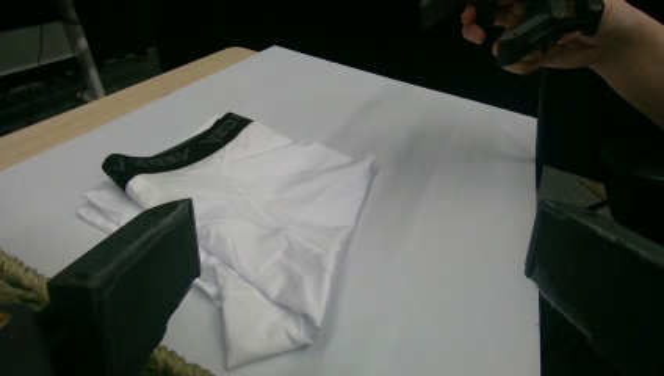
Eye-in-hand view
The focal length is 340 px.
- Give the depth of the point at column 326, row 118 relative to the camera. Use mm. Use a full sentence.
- The camera sees the point at column 326, row 118 at a depth of 484 mm.
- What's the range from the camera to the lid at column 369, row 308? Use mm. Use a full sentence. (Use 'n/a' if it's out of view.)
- n/a
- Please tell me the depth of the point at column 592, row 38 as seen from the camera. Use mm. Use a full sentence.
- Looking through the camera, the point at column 592, row 38 is about 318 mm away.
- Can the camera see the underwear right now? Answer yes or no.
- yes
